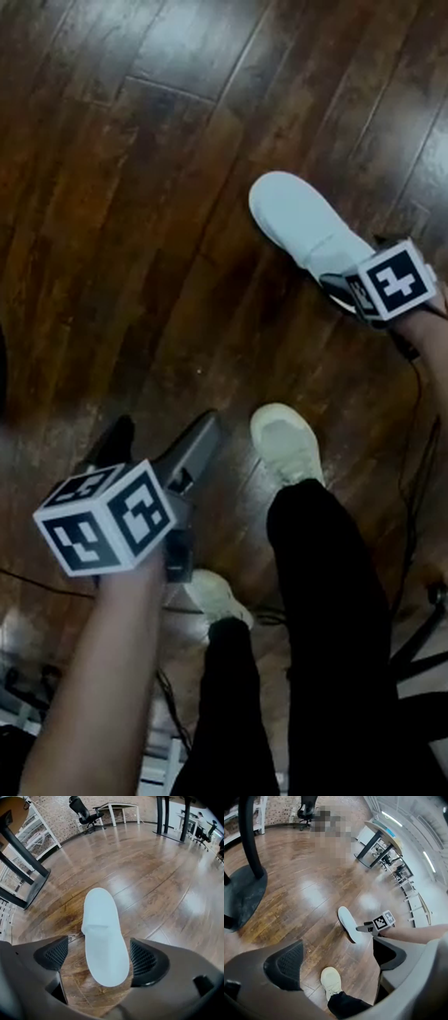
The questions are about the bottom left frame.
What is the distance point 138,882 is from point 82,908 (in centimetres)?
24.6

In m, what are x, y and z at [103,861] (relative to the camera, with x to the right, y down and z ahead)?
(-0.045, -0.278, 0.340)

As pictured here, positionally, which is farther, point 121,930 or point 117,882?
point 117,882

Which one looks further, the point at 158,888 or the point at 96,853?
the point at 96,853

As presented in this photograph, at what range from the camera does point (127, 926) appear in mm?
196

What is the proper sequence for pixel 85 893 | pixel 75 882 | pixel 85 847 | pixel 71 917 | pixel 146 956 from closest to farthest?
pixel 146 956, pixel 71 917, pixel 85 893, pixel 75 882, pixel 85 847

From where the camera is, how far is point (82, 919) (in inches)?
8.54

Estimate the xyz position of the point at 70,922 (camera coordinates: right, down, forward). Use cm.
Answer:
(-15.7, 5.6, 21.6)

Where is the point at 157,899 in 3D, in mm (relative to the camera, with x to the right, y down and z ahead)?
(164, -29, 218)

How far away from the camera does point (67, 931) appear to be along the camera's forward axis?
204mm

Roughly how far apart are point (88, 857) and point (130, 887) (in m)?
0.401

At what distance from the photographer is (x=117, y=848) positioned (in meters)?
0.394

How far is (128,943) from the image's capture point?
17.7 cm

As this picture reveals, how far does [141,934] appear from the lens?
0.183 m

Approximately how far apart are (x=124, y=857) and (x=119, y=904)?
307mm

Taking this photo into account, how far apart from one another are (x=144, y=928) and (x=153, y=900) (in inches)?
4.01

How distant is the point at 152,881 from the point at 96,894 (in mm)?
230

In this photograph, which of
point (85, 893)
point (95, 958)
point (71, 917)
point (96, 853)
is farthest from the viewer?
point (96, 853)

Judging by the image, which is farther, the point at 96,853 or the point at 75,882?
the point at 96,853

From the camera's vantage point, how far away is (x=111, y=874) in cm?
28.7

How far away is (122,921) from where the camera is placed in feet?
0.666

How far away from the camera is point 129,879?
263 mm

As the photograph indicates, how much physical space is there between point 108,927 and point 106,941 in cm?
3.8
